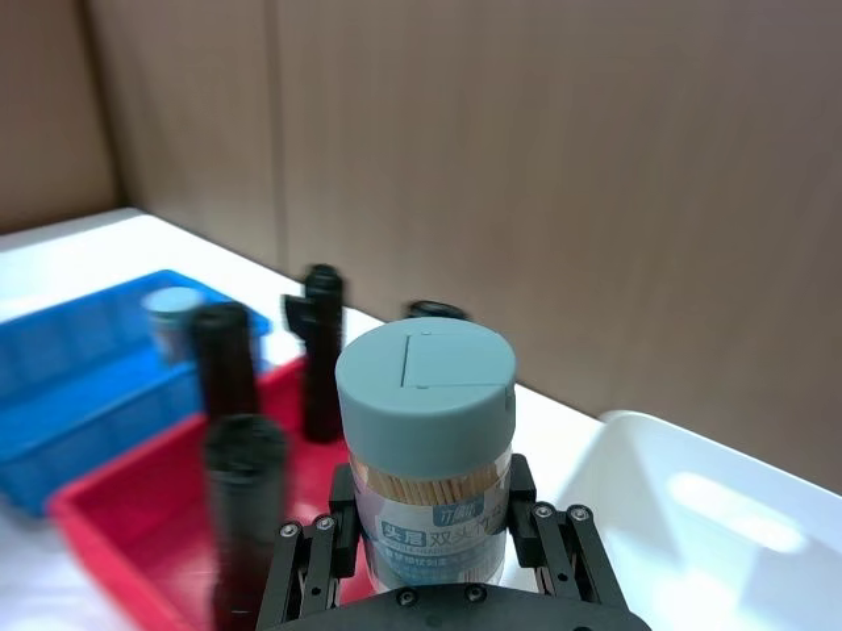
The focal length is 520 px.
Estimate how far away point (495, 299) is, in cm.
54.8
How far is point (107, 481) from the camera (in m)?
0.33
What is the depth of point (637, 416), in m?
0.36
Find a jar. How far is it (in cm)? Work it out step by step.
Position in the image: (425, 384)
Opposite edges: (351, 457), (509, 446)
Apparent size = √((509 - 351)² + (457 - 446)²) = 158 px
Real size ≈ 3.9 cm
Depth = focal length × real size / apparent size = 520 × 3.9 / 158 = 12.8 cm
